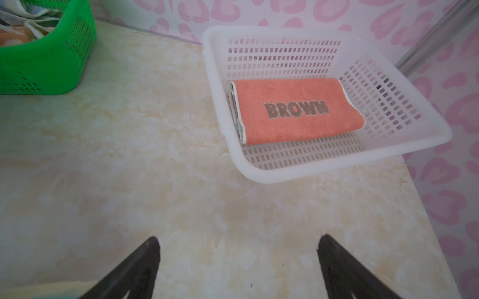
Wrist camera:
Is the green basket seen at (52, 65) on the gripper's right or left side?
left
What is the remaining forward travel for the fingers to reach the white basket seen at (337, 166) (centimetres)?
approximately 9.5 centimeters
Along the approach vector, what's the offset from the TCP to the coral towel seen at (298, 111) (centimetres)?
approximately 27.1 centimeters
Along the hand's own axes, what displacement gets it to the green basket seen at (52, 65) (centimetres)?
26.8 centimeters left, then 8.0 centimeters up, then 21.1 centimeters forward
